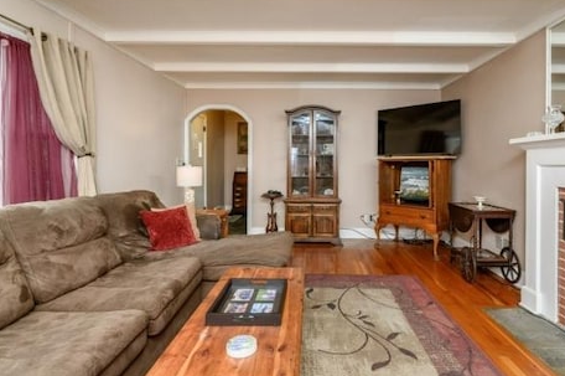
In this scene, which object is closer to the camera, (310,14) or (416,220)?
(310,14)

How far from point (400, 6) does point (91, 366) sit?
291 centimetres

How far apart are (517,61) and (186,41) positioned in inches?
130

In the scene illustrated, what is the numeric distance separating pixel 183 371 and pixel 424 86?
16.0 ft

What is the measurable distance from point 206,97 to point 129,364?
166 inches

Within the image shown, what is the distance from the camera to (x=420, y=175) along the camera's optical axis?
13.7 ft

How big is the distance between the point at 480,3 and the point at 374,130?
2658mm

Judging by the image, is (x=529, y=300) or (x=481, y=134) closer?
(x=529, y=300)

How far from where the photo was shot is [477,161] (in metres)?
3.64

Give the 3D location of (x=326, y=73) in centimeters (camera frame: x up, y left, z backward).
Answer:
(159, -63, -419)

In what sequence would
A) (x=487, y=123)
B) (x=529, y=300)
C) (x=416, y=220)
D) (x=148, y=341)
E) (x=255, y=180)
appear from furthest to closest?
(x=255, y=180)
(x=416, y=220)
(x=487, y=123)
(x=529, y=300)
(x=148, y=341)

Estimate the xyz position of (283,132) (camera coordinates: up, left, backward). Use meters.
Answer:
(0.92, -0.04, -5.02)

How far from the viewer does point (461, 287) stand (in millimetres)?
2915

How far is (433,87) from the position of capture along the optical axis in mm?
4625

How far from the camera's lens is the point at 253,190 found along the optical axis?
5152mm

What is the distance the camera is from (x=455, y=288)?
2.89 meters

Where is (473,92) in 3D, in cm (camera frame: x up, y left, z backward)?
(122, -244, -366)

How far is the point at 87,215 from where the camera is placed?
2.40 metres

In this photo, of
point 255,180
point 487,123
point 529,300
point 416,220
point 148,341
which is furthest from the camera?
point 255,180

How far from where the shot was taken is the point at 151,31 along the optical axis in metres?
3.16

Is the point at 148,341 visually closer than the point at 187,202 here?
Yes

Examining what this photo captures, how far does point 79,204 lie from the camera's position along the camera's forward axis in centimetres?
243

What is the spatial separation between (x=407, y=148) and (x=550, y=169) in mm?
2126
